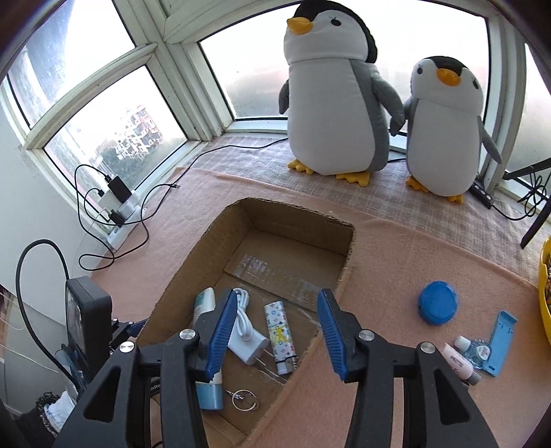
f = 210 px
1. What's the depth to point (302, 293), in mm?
About 236 millimetres from the camera.
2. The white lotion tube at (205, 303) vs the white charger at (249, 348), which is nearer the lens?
The white charger, it seems.
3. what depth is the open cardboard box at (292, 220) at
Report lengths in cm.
Estimated at 25.5 centimetres.
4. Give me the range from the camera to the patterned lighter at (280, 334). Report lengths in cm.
The patterned lighter at (280, 334) sits about 20.7 centimetres away.
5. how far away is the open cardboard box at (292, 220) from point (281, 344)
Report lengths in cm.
Close to 14.2 centimetres.
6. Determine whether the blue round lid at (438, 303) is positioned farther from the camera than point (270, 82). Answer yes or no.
no
